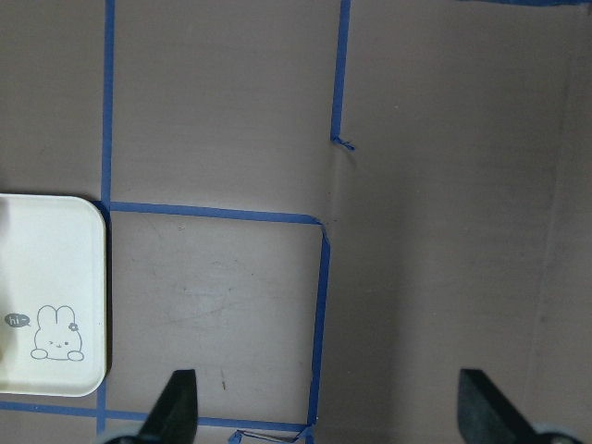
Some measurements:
(1) how far r the fingers from the printed rabbit drawing
Solution: Around 0.432 meters to the printed rabbit drawing.
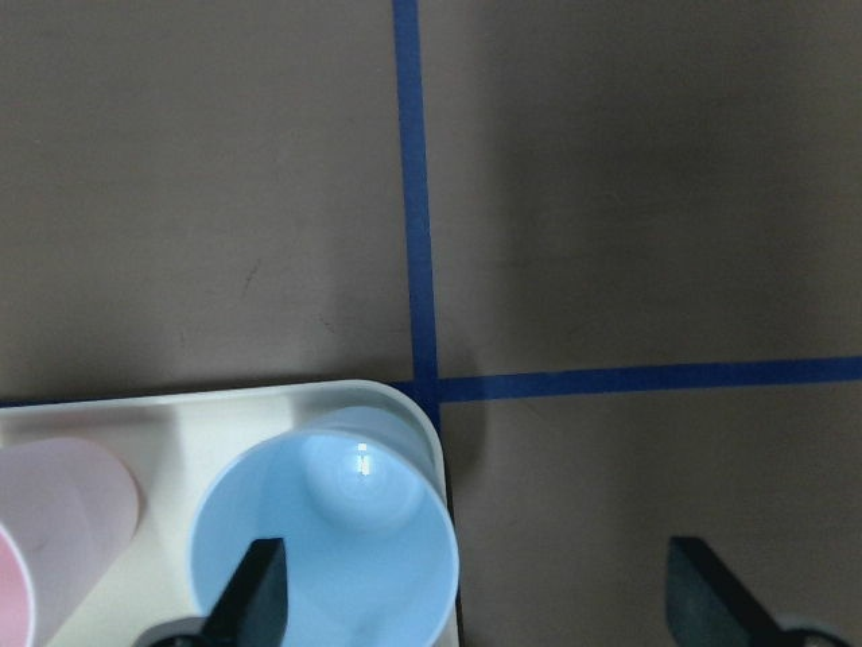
(2) how far r the fingers from the white cup located at (68, 495)
Solution: Around 0.146 meters to the white cup located at (68, 495).
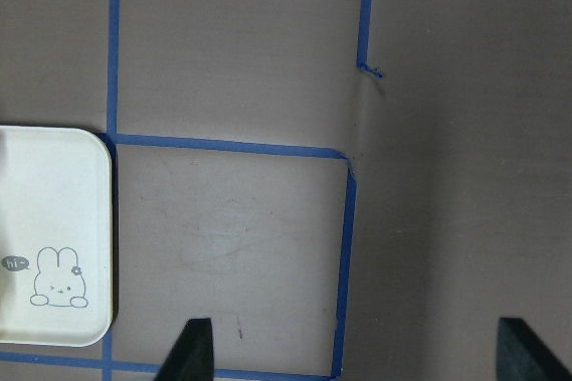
(3) how far r the fingers from the printed rabbit drawing
Solution: Around 0.432 meters to the printed rabbit drawing.
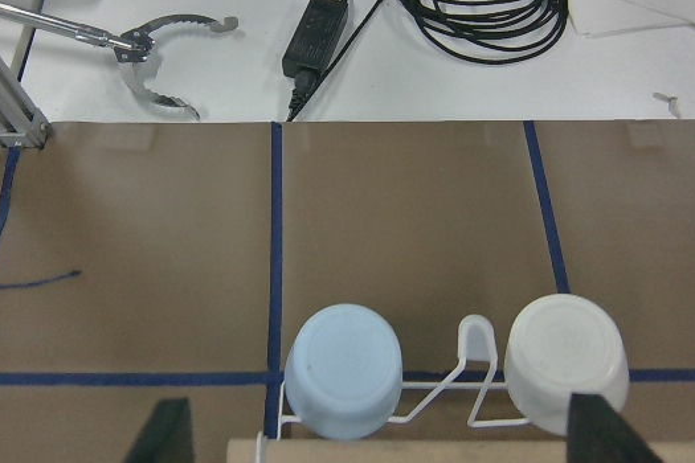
(4) how far r the fingers from the white cup located at (344, 360)
Solution: Around 0.167 meters to the white cup located at (344, 360).
